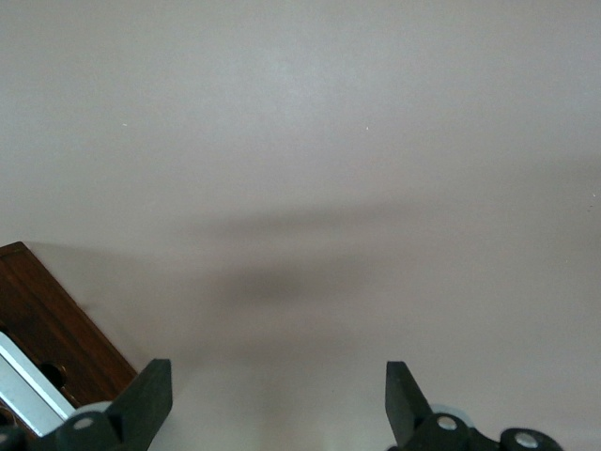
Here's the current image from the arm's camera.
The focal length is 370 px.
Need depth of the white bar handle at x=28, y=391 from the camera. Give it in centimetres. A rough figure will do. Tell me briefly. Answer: 41 centimetres.
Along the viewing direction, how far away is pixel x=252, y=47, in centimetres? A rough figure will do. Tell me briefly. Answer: About 46 centimetres.
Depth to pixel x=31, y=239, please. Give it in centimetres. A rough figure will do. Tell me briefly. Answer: Looks like 53 centimetres.
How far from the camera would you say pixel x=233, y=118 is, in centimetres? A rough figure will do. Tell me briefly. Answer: 48 centimetres, roughly.
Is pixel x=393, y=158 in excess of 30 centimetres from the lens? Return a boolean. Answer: true
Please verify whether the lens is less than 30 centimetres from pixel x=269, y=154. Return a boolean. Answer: false
